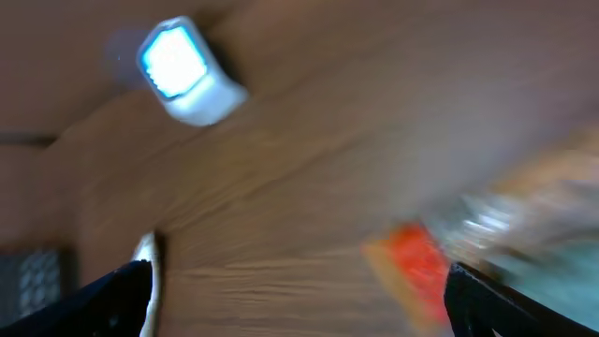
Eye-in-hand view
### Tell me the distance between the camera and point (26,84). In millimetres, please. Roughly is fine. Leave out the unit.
605

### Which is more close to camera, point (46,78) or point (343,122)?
point (343,122)

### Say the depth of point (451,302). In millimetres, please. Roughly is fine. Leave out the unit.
91

